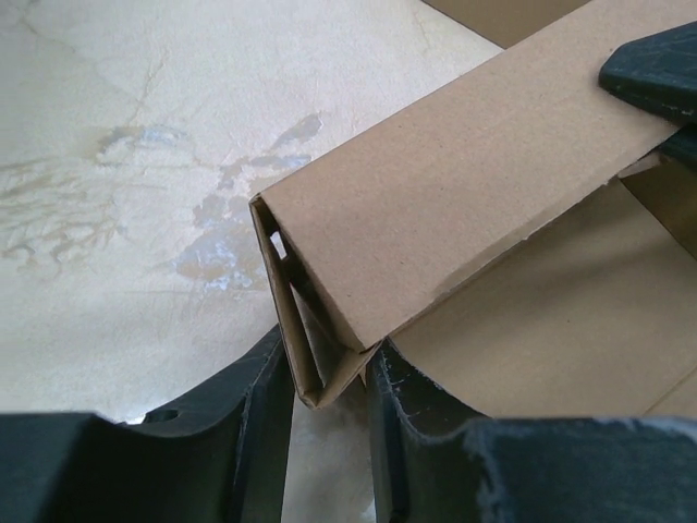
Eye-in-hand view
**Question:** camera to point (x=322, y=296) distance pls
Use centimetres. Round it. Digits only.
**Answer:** 10

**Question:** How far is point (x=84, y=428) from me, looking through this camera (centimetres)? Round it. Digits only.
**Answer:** 3

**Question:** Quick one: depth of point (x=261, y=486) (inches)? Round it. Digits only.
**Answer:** 3

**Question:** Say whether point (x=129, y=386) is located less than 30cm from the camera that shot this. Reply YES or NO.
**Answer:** YES

